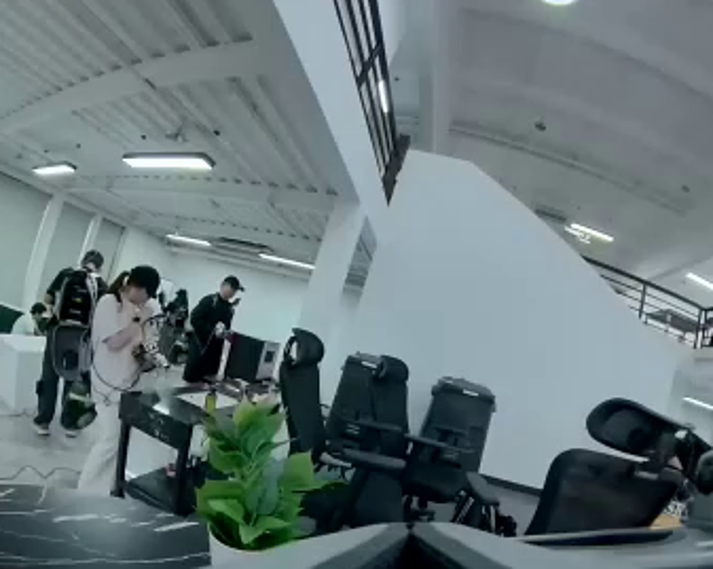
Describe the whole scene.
The view is a tilted, wide-angle look at a large white room with ceiling lights and a railed upper level. People stand on the left, some wearing dark clothes and one in a light outfit with a dark cap. Black office chairs, a dark cart and a leafy green plant fill the nearer part of the view.
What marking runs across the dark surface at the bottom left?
White, marble-like veins
How far is the potted plant at [252, 474] from me, looking through this camera? A rough figure will do.
I'd say 0.4 m.
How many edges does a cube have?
Twelve
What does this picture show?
It shows a bright, white-walled indoor workspace with several people standing on the left, black office chairs, and a green leafy plant in the foreground.
What's the z-distance of the spot at pixel [468, 337] from the camera? A rough figure will do.
Approximately 3.4 m.
The spot at pixel [187, 174] and the spot at pixel [618, 375]: which of them is farther from the lens?
The spot at pixel [187, 174].
Does the spot at pixel [502, 443] appear closer to the camera than the spot at pixel [172, 394] in this picture? Yes or no?
No
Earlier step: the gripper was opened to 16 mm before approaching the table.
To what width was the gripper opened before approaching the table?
16 mm
